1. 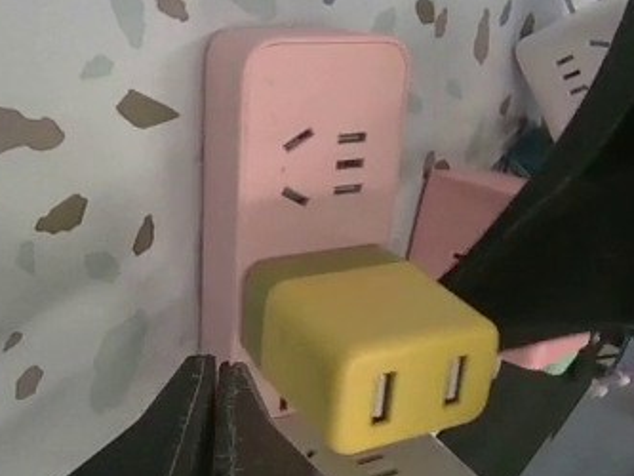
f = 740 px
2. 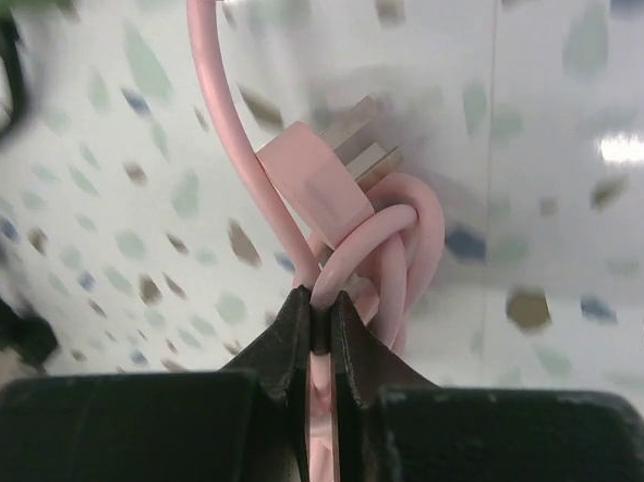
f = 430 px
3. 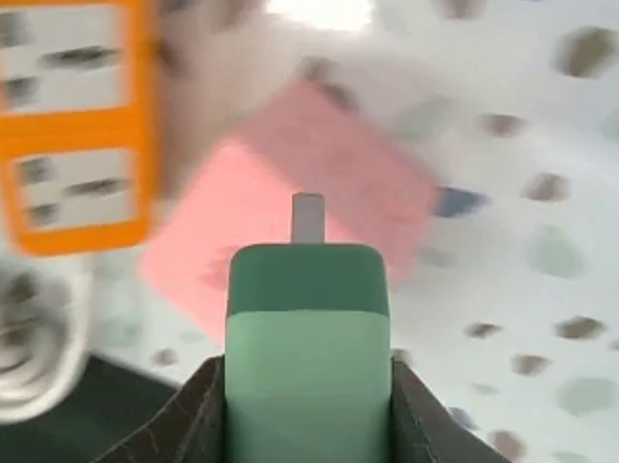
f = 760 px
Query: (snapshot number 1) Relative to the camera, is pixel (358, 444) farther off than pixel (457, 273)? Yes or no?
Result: No.
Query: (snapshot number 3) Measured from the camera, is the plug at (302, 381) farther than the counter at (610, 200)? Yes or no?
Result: No.
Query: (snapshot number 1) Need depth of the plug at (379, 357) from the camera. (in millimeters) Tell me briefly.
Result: It's roughly 145 millimetres from the lens.
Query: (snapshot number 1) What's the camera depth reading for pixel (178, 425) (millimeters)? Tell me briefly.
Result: Approximately 102 millimetres.
